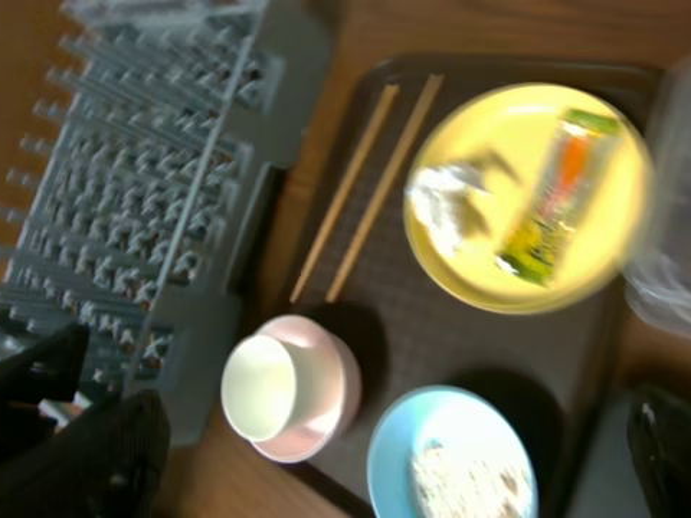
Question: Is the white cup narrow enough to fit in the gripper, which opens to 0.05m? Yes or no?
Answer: no

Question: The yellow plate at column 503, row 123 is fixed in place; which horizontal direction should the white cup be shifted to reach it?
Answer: right

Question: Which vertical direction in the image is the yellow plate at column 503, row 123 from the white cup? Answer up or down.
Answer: up

